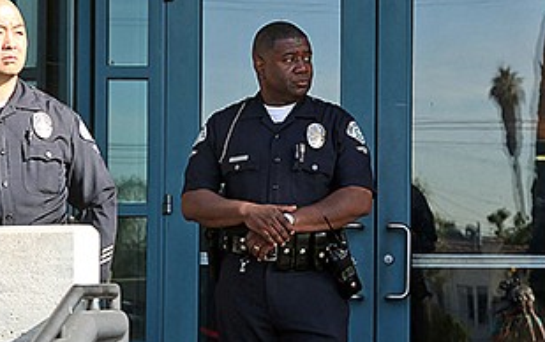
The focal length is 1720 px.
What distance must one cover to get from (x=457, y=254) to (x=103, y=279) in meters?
2.87

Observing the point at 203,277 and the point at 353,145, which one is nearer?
the point at 353,145

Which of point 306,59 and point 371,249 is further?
point 371,249

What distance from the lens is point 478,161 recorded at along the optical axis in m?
7.68

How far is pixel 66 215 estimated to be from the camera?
532 centimetres

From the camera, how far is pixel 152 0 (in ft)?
25.8

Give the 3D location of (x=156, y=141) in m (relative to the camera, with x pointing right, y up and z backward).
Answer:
(-0.53, 0.13, -7.83)

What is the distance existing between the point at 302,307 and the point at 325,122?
66 cm

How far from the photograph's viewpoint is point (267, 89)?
19.6ft

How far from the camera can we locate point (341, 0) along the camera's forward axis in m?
7.76

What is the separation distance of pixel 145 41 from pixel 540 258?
2.04m

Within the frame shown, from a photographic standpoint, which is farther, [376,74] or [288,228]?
[376,74]

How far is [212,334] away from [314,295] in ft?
6.70

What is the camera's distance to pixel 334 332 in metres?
5.85

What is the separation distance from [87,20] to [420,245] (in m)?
1.85

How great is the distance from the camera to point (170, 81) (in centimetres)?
784

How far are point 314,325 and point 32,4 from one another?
2.60 metres

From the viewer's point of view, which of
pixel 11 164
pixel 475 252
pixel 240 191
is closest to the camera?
pixel 11 164

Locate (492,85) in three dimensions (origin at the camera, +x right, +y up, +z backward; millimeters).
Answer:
(990, 385, -7688)

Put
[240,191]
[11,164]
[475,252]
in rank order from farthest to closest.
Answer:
[475,252] > [240,191] > [11,164]

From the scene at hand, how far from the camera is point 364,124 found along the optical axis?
25.3 feet

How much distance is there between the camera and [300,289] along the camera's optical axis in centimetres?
583

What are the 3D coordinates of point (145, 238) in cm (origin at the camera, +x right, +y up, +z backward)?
(-58, -31, -787)
